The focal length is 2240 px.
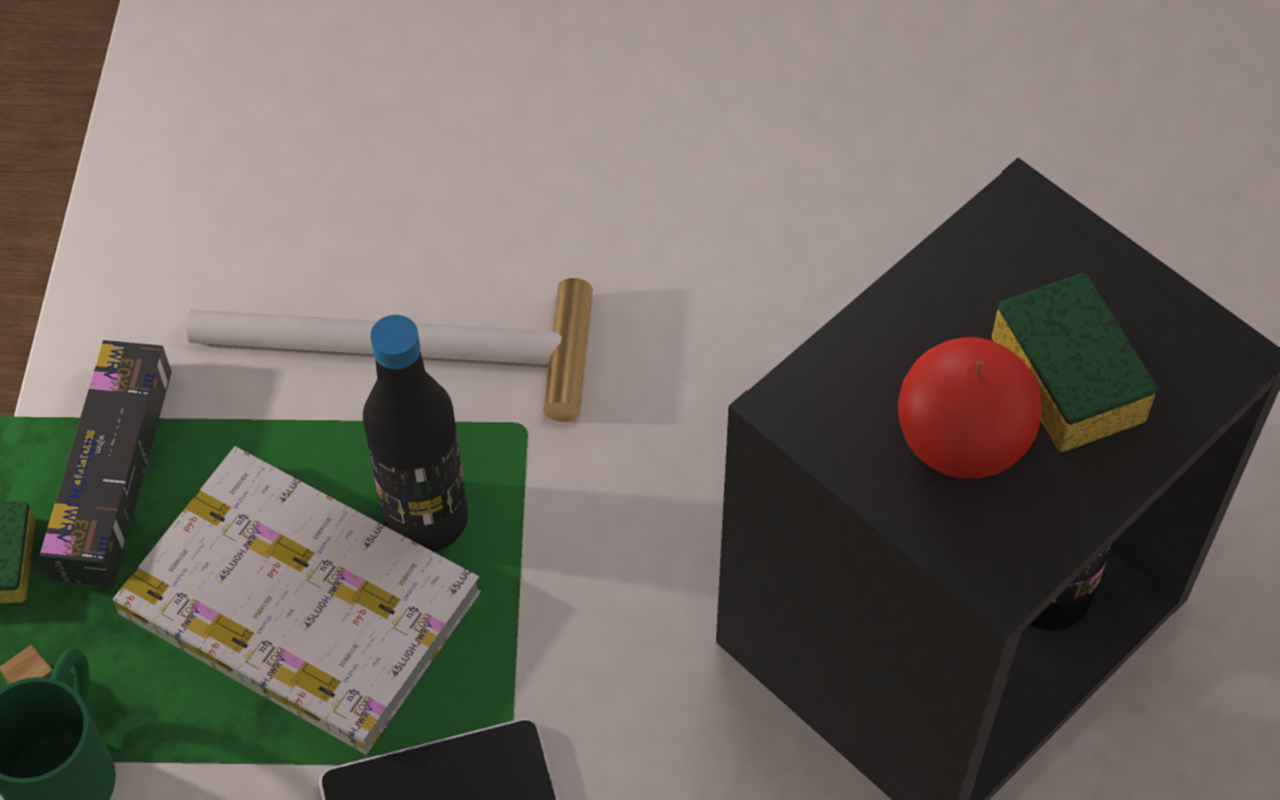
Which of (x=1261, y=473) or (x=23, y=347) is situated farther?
(x=23, y=347)

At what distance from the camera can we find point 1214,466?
4.598 ft

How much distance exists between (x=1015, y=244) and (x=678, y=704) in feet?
1.309

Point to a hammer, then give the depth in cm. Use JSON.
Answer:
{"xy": [434, 341], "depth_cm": 164.8}

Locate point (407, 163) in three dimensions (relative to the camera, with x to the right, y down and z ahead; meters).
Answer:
(-0.183, -0.186, 1.766)

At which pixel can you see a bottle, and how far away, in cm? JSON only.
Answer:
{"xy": [413, 441], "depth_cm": 145.9}

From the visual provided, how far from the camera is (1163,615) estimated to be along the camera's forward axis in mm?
1534

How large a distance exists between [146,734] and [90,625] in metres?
0.095

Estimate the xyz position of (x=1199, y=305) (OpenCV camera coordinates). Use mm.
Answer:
(329, -56, 1319)

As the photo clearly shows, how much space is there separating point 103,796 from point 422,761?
0.686 feet

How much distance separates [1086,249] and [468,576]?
48.4 centimetres

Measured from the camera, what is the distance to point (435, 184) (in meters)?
1.755

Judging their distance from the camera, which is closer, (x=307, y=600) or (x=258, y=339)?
(x=307, y=600)

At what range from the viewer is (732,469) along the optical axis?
1.336 metres

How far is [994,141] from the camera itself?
69.89 inches

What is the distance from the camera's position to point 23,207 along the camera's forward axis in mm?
2709

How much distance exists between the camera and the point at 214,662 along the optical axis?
59.93 inches

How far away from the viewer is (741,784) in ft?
4.876

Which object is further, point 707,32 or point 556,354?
point 707,32
